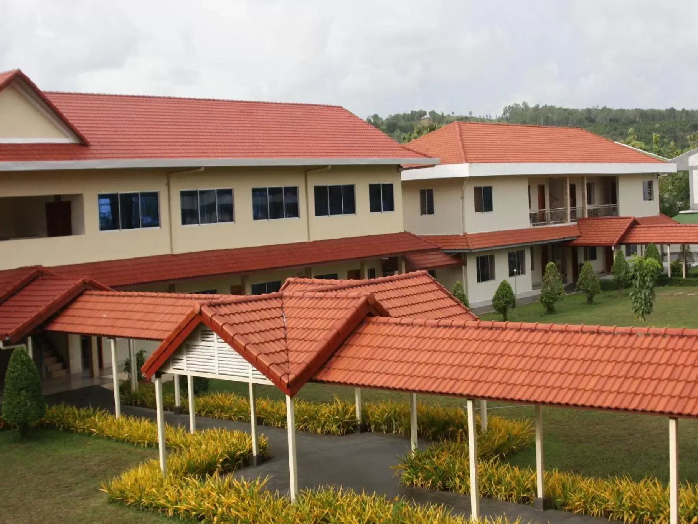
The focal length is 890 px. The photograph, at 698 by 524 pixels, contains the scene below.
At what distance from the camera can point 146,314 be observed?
1914 centimetres

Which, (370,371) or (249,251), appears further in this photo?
(249,251)

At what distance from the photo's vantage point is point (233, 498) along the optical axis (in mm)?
12961

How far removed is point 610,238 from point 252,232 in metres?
19.3

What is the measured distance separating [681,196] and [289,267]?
39.4 metres

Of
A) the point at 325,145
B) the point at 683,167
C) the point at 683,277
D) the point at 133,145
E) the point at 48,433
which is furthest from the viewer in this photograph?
the point at 683,167

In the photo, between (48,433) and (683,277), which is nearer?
(48,433)

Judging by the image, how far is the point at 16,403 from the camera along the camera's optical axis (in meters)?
17.8

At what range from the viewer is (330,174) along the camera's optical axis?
1226 inches

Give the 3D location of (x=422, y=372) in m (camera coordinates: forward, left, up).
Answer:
(12.50, -1.04, -1.55)

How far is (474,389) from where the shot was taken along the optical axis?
465 inches

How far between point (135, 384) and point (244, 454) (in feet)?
22.6

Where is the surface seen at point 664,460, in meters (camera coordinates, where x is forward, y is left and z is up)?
(15.06, -5.38, -3.38)

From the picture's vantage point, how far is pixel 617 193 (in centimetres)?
4546

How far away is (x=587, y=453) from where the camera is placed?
1574 cm

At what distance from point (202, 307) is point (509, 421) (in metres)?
6.55

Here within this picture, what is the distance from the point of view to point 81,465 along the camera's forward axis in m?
16.3

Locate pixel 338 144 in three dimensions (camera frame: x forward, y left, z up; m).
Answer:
(32.31, 0.39, 4.27)

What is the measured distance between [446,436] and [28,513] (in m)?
7.36

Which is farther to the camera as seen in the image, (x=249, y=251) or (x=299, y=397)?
(x=249, y=251)

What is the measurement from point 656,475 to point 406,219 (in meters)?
24.6

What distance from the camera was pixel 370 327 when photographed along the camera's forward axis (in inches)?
545

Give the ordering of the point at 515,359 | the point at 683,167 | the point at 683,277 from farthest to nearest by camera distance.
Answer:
1. the point at 683,167
2. the point at 683,277
3. the point at 515,359
